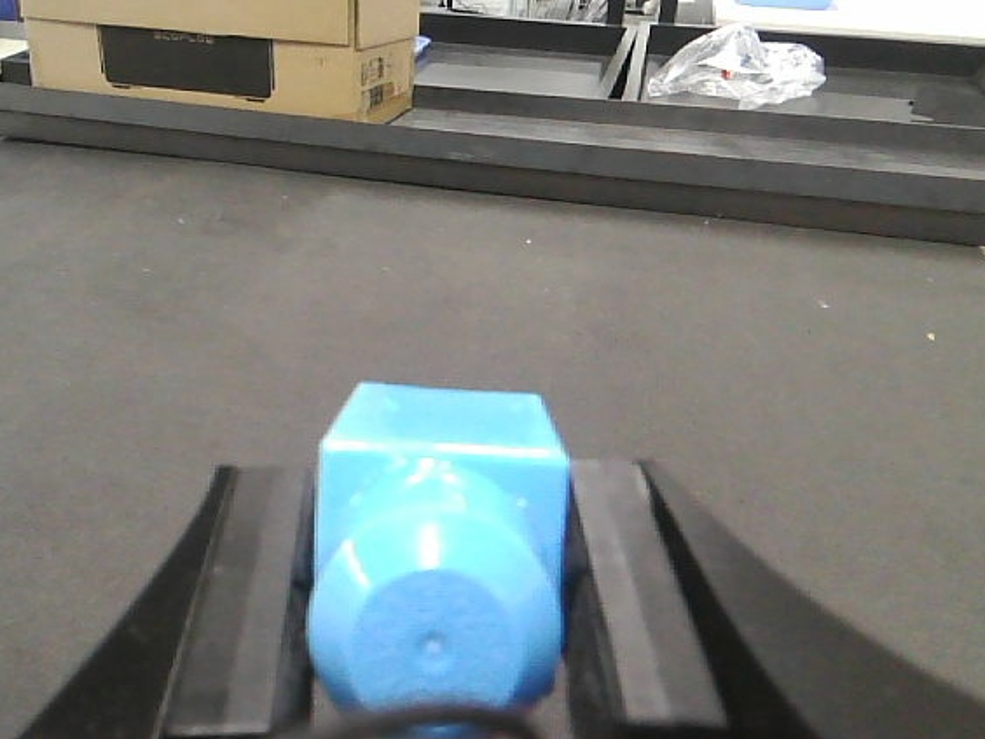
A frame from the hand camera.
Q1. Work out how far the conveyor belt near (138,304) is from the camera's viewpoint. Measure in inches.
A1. About 33.4 inches.

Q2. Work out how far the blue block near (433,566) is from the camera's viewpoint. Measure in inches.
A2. About 3.6 inches.

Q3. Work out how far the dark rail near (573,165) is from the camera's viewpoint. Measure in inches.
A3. About 40.4 inches.

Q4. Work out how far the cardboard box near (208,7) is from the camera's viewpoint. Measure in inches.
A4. About 42.5 inches.

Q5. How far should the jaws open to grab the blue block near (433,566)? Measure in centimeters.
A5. Roughly 2.9 centimeters.

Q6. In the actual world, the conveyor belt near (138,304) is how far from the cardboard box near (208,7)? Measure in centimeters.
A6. Looks like 43.0 centimeters.

